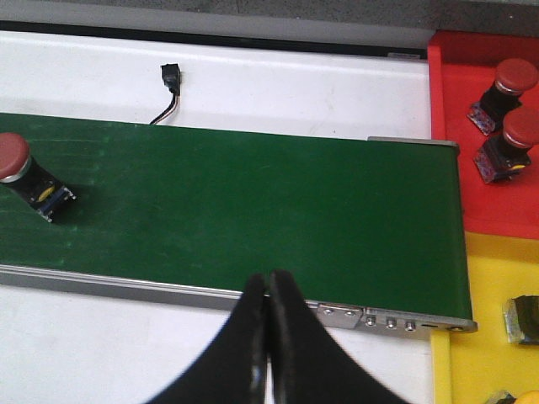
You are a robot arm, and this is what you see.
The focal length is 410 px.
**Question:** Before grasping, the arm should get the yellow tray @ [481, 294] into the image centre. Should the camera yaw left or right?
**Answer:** Right.

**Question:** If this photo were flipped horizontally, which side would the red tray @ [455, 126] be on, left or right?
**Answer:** Left.

